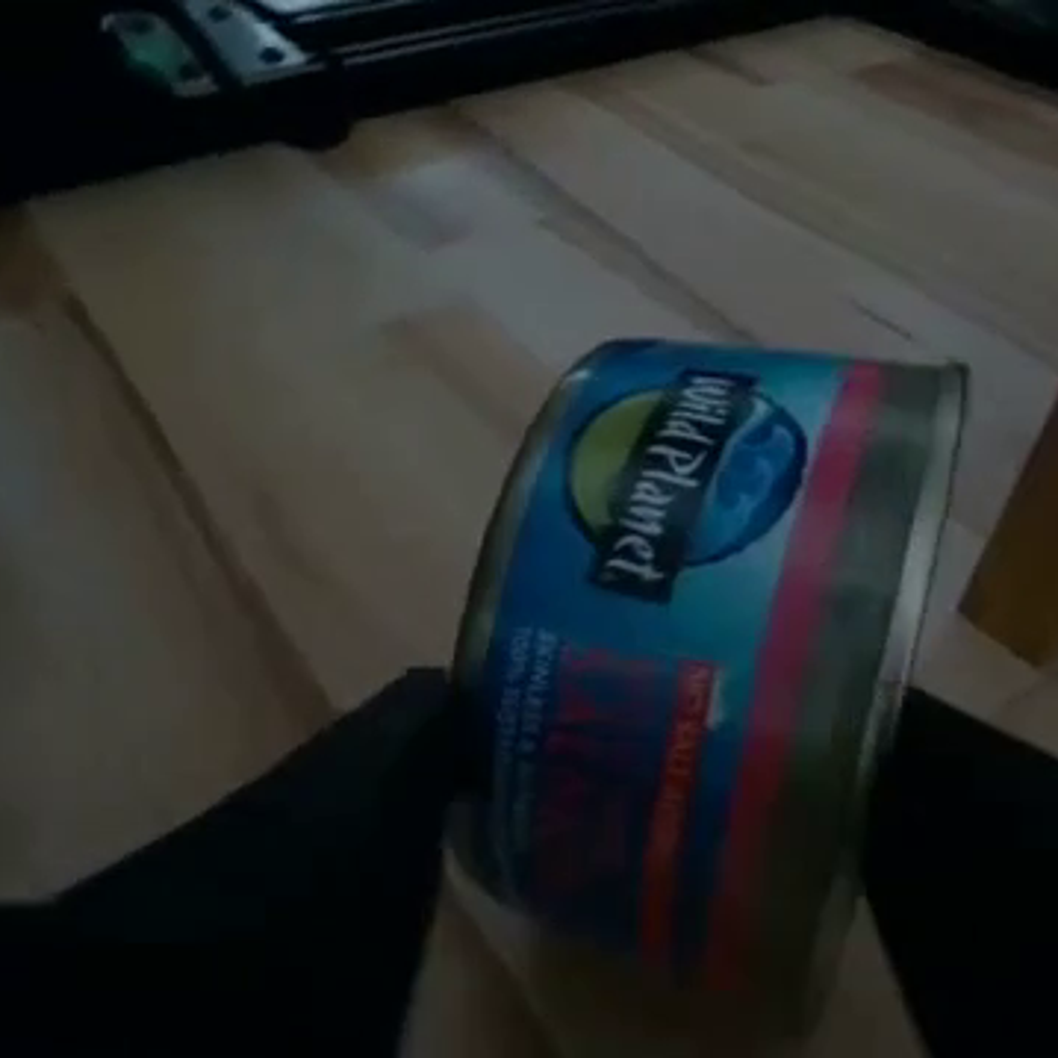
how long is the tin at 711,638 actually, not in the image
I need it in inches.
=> 2.6 inches
